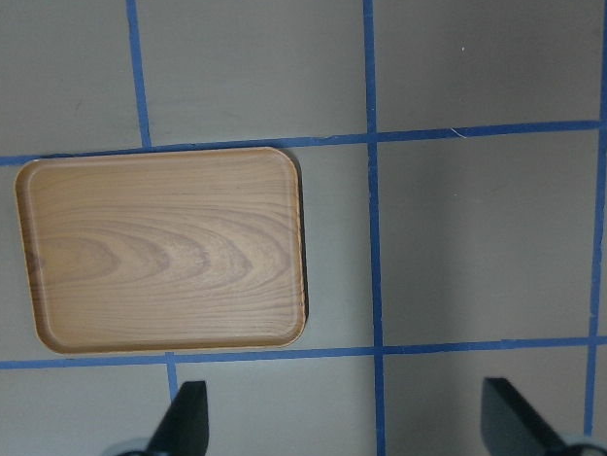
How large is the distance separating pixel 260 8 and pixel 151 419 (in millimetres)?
481

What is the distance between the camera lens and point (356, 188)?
0.487 m

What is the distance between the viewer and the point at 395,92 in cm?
46.9

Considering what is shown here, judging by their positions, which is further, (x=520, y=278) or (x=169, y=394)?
(x=169, y=394)

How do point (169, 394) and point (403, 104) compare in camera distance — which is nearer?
point (403, 104)

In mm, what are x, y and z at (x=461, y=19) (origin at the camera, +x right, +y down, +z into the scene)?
(160, -211, 455)

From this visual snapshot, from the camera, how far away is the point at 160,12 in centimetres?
46.4

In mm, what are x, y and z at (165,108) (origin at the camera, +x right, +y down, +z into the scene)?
(-146, -127, 480)

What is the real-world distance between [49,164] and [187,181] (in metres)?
0.153

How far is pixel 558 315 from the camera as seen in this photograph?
50.1 cm

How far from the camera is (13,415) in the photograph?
545 mm

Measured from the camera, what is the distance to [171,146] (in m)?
0.487

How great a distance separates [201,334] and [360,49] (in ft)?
1.175

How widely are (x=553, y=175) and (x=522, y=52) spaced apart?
0.431 ft

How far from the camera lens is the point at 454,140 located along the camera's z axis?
18.70 inches

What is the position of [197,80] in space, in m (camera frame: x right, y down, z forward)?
(-0.111, -0.155, 0.474)

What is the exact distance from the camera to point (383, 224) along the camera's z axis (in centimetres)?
49.2

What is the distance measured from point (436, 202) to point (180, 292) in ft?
0.990

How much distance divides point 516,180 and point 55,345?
0.550m

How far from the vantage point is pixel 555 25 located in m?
0.453

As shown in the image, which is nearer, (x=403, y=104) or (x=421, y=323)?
(x=403, y=104)
